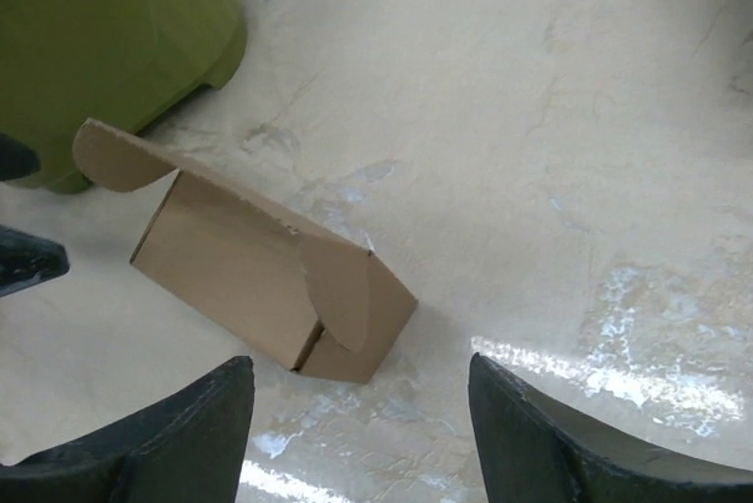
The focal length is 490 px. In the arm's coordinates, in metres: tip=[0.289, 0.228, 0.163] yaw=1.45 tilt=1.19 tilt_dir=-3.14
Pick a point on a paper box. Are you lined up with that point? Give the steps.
Paper box: pixel (311, 296)
Going straight down, the gripper lands at: (435, 408)
Offset right in the picture ≈ -0.018 m
Offset up in the picture ≈ 0.026 m
Picture right, in the arm's axes = (cos(yaw), sin(yaw)) = (cos(1.45), sin(1.45)) = (0.121, 0.993)
Picture up, in the arm's axes = (-sin(yaw), cos(yaw)) = (-0.993, 0.121)
Move = offset right × picture right + offset up × picture up = -0.018 × (0.121, 0.993) + 0.026 × (-0.993, 0.121) = (-0.028, -0.015) m
Goal = tip + move = (0.289, 0.228) + (-0.028, -0.015) = (0.261, 0.213) m
Length of the move = √((-0.028)² + (-0.015)²) = 0.032 m
Lined up (within 0.02 m)? 0.032 ≥ 0.02, so no
